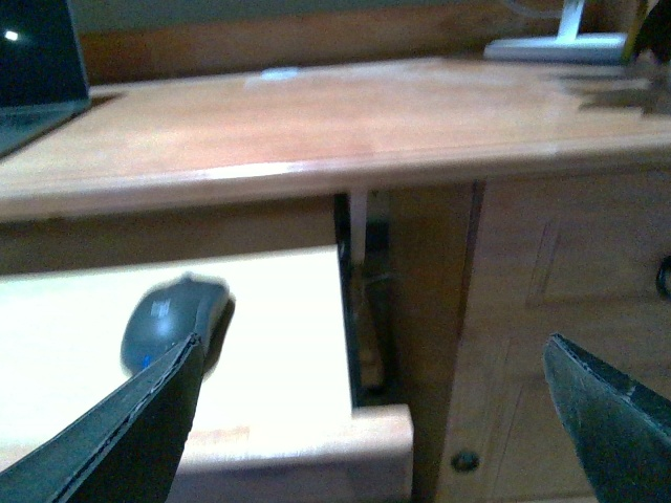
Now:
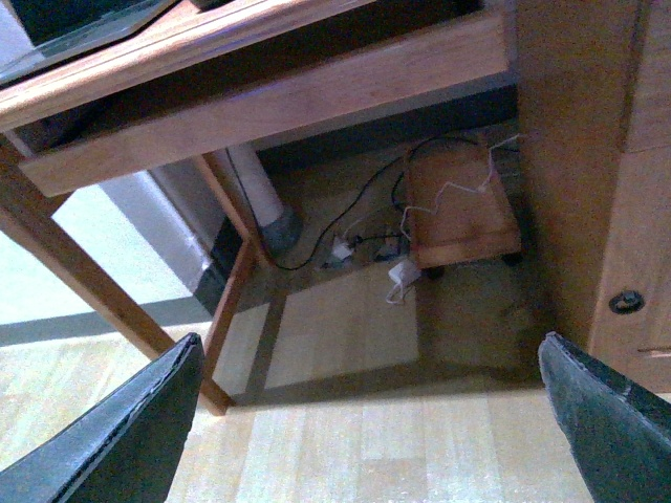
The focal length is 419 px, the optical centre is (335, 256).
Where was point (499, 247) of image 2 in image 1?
[364, 377]
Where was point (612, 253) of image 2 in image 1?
[453, 419]
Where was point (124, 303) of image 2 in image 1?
out of view
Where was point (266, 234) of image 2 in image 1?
hidden
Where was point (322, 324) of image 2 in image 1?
hidden
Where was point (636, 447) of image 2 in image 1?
on the gripper
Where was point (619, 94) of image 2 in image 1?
[457, 293]
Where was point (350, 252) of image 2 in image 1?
hidden
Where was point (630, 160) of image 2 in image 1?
[465, 347]
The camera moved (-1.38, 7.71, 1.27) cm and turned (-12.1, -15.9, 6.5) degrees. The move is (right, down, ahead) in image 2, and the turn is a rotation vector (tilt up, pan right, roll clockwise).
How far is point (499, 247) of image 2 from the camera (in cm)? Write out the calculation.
In image 1: (364, 377)
Lens distortion: small
With the camera's turn undone = (364, 377) rotated by (12.1, 15.9, -6.5) degrees = (492, 279)
Parallax in y = 279 - 247 = 32 px
Pixels from centre = 279 - 256 = 23 px
Depth = (focal length * move down - pixels from centre * move ahead) / parallax = (419 * 7.71 - 23 * 1.27) / 32 = (3230.49 - 29.21) / 32 = 3201.28 / 32 = 100.0 cm
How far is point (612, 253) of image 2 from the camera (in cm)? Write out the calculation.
In image 1: (453, 419)
Lens distortion: small
With the camera's turn undone = (453, 419) rotated by (12.1, 15.9, -6.5) degrees = (596, 316)
Parallax in y = 316 - 253 = 63 px
Pixels from centre = 316 - 256 = 60 px
Depth = (focal length * move down - pixels from centre * move ahead) / parallax = (419 * 7.71 - 60 * 1.27) / 63 = (3230.49 - 76.2) / 63 = 3154.29 / 63 = 50.1 cm
